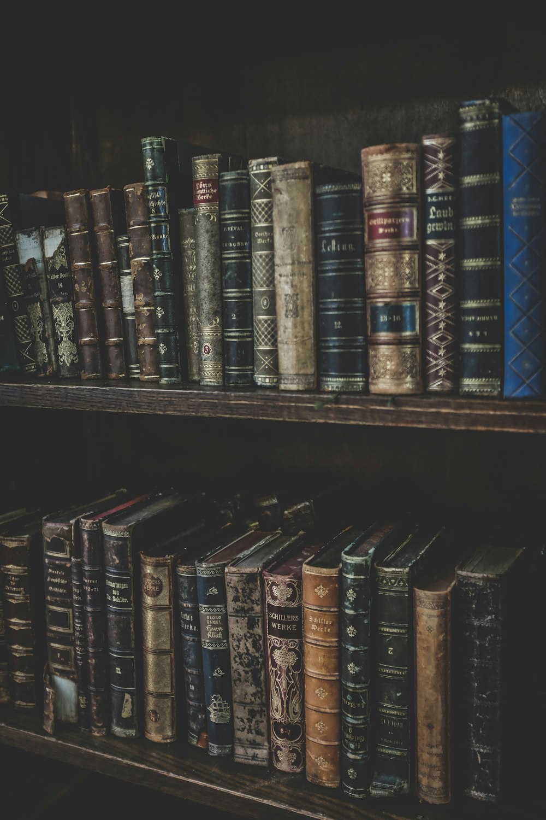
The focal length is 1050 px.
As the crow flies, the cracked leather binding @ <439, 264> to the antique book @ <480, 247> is 3.3 centimetres.
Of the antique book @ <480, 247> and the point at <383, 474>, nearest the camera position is the antique book @ <480, 247>.
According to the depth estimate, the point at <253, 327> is 82.8 centimetres from the camera.
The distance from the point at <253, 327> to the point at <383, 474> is 23.8 centimetres.
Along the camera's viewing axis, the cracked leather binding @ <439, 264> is 74.7 centimetres out.
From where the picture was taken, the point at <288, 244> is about 78.4 centimetres away.
